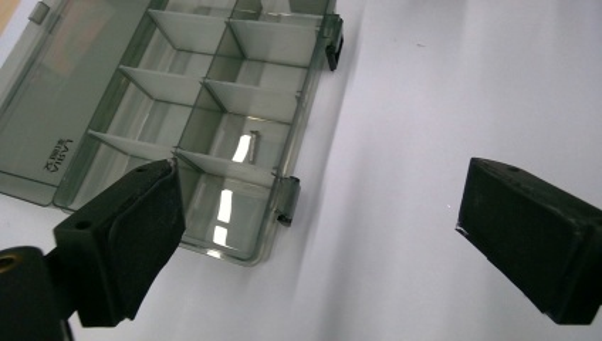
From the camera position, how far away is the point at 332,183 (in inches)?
8.01

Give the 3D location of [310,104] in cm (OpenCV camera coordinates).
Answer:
(0.6, -4.5, 21.0)

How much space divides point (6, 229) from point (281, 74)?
0.234 meters

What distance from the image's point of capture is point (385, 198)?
0.644 ft

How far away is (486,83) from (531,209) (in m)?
0.174

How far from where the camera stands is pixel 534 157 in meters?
0.192

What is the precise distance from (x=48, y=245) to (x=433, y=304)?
0.851 feet

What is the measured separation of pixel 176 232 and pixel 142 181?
0.064 feet

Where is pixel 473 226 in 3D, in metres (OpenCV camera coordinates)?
(0.051, 0.017, 0.091)

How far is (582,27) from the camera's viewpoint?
21.6cm

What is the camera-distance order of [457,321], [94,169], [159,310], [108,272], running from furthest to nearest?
[94,169] > [159,310] > [457,321] > [108,272]

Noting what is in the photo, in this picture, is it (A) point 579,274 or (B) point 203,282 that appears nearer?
(A) point 579,274

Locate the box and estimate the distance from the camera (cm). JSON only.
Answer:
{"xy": [305, 107], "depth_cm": 19.6}

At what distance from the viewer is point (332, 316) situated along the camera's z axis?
179 millimetres

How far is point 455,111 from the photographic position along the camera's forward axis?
20.8 centimetres

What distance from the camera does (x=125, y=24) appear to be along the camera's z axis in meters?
0.271

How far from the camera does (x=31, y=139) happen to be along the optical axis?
24.4 centimetres

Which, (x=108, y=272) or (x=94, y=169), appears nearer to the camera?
(x=108, y=272)
